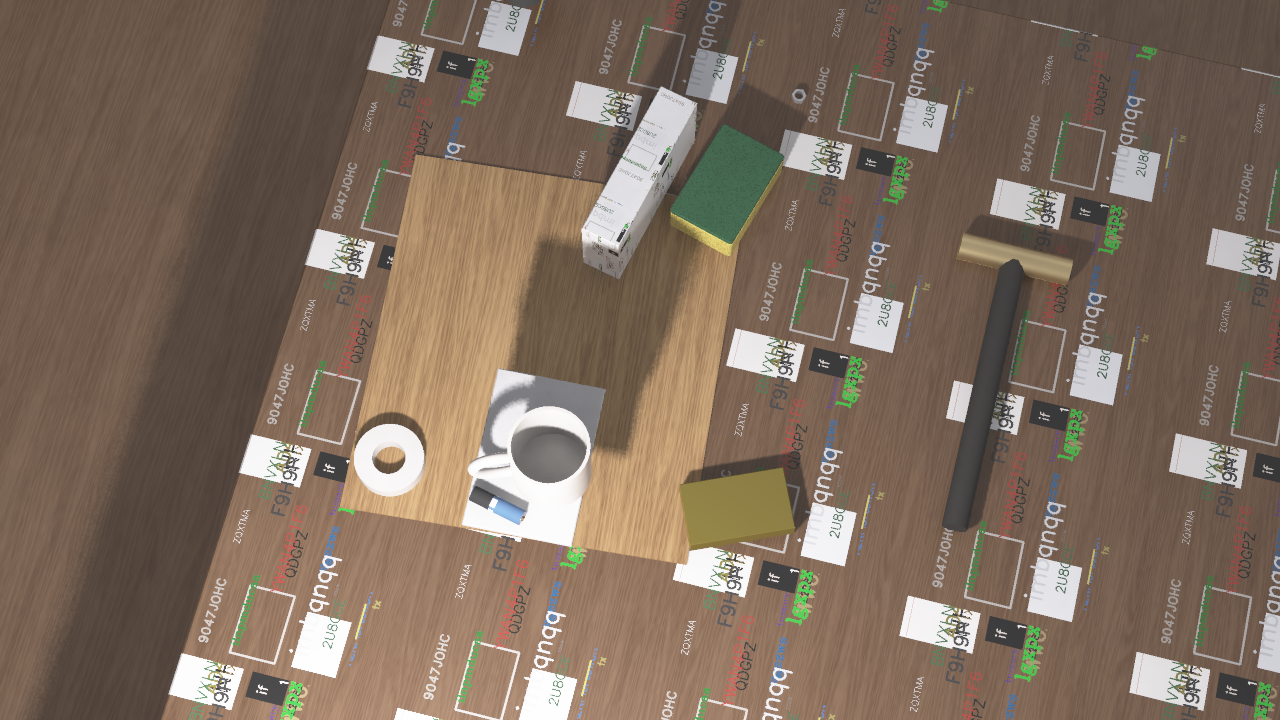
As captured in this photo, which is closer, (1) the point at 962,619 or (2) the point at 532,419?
(2) the point at 532,419

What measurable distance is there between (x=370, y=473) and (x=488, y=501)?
201mm

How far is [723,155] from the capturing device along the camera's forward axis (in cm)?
207.3

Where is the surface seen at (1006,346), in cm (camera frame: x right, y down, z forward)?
(35.5, -1.3, 203.9)

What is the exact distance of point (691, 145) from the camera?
211.6 centimetres

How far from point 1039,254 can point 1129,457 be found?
0.216 meters

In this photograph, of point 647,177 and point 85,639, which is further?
point 85,639

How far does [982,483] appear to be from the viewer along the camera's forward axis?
2.018 metres

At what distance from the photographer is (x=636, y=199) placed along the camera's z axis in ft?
6.569

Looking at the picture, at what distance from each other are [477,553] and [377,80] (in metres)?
0.504

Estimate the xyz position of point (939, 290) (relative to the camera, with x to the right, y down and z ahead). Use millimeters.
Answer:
(296, -69, 2077)

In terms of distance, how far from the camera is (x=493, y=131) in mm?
2126

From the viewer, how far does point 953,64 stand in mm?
2151

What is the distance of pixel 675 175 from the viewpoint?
2.108 metres

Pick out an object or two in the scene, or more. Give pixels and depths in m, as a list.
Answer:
- box (639, 182): 2.007 m
- hammer (992, 357): 2.030 m

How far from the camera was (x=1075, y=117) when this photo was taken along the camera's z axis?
2.134 meters

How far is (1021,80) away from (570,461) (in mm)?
652
